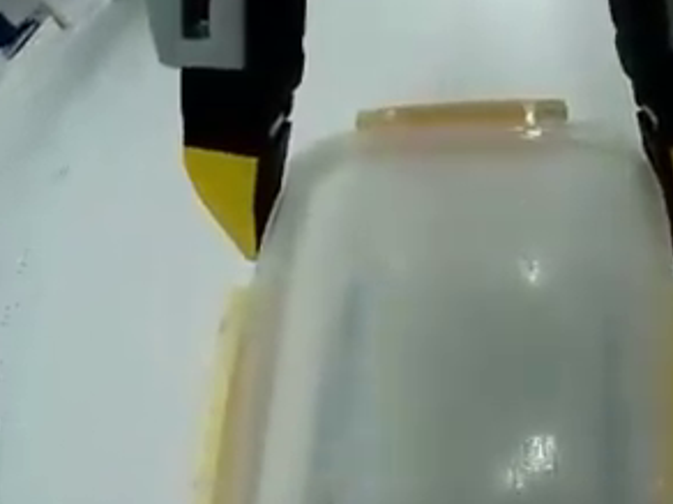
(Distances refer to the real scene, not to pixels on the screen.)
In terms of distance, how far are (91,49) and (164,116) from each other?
32.5 centimetres

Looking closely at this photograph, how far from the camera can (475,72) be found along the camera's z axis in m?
0.25

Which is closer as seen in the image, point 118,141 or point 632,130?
point 632,130

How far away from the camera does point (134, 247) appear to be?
0.908 feet

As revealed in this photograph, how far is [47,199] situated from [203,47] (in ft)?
1.16

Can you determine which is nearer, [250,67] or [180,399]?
[250,67]

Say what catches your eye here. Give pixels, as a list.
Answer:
- round white worktop (10, 413)
- clear plastic food container (450, 436)

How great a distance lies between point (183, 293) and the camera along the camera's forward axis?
241 mm

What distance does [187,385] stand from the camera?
213 mm

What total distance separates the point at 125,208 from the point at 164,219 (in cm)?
4.7

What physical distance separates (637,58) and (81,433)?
0.919ft

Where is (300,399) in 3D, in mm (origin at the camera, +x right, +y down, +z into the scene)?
(-11, 42, 136)

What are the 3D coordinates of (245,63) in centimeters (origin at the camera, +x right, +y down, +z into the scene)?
(-2.0, -4.0, 9.6)

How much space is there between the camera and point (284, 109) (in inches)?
4.37

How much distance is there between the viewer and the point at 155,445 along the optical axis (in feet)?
0.67

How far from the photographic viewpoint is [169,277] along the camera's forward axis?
9.90 inches

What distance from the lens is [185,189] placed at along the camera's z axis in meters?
0.28

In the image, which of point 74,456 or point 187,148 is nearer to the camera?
point 187,148
